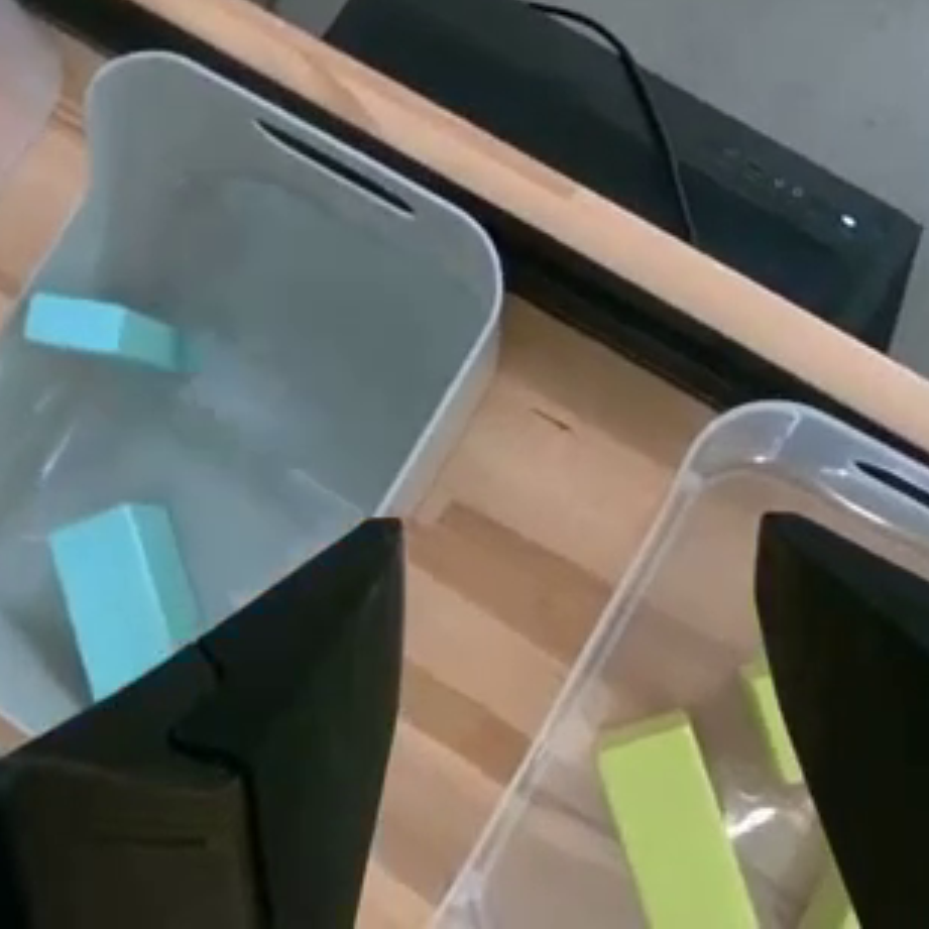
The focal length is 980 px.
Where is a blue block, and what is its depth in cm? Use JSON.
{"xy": [113, 552], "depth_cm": 30.9}
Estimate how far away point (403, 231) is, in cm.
32.2
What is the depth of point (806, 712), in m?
0.091
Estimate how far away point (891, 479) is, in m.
0.273
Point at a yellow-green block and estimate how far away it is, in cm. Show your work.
Location: (679, 851)
Edge pixels: (624, 849), (718, 817)
Span in pixels = √((718 - 624)² + (849 - 817)²) = 99 px
Physical span ≈ 2.9 cm
Depth = focal length × physical span / span in pixels = 980 × 2.9 / 99 = 28.7 cm
